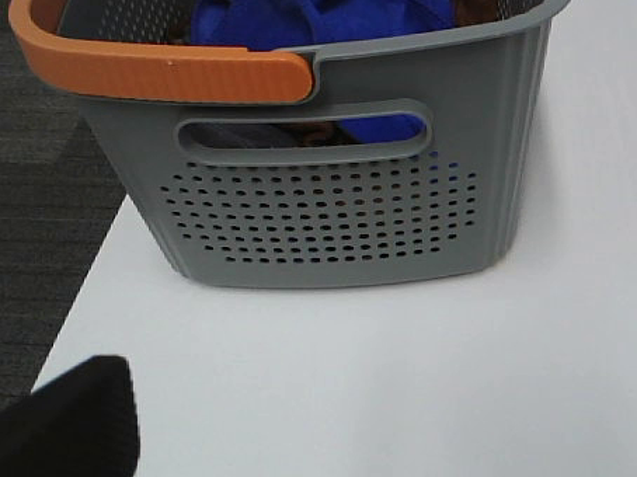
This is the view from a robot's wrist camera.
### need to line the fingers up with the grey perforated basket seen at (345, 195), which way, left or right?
left

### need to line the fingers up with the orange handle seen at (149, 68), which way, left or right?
left

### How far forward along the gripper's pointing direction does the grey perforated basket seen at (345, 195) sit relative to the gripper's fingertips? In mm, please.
about 250 mm

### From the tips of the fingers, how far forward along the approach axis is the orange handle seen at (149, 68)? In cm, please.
about 20.1 cm

